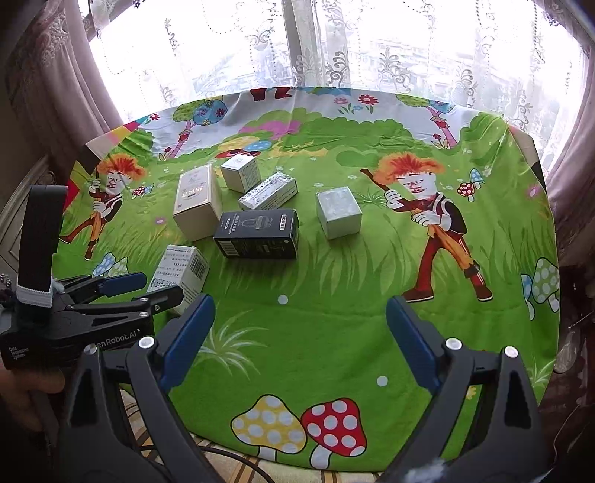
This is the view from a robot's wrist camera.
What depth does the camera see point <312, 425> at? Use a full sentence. Point <312, 425> is at a depth of 137 millimeters.
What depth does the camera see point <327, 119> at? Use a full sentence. Point <327, 119> is at a depth of 426 millimeters.
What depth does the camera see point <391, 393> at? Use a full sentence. Point <391, 393> is at a depth of 145 millimeters.
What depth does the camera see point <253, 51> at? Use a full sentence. Point <253, 51> is at a depth of 461 millimeters.
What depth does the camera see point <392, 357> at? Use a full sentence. Point <392, 357> is at a depth of 166 millimeters.
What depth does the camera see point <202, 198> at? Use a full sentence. Point <202, 198> is at a depth of 248 millimeters.
